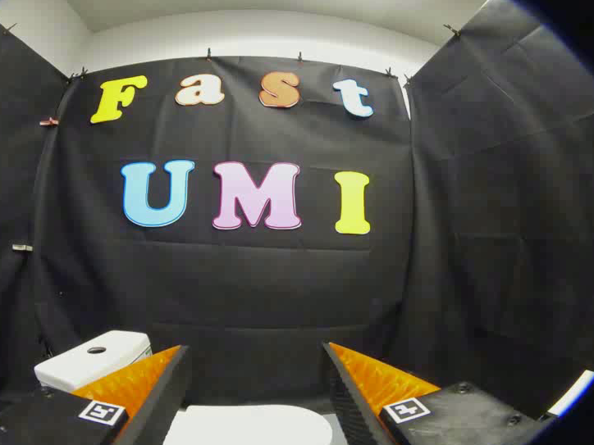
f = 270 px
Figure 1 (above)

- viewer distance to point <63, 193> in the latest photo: 82.3 centimetres
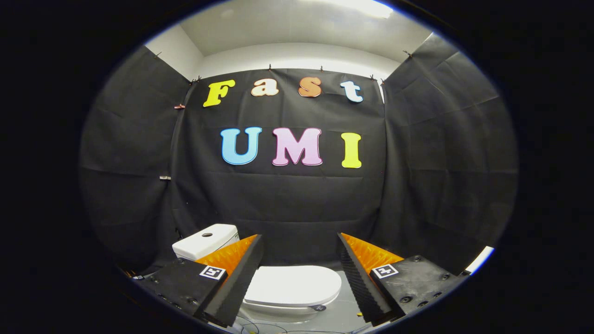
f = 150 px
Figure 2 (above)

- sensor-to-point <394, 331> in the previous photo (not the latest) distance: 105.4 centimetres
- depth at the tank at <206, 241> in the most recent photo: 39.7 centimetres
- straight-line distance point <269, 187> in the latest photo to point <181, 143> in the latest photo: 84.3 centimetres
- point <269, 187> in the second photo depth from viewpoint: 96.5 centimetres
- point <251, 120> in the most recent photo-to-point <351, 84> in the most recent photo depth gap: 16.8 centimetres
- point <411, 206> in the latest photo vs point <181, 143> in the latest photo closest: point <411, 206> in the latest photo
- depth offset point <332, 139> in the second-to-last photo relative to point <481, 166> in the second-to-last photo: 31.9 centimetres
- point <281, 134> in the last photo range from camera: 103.1 centimetres
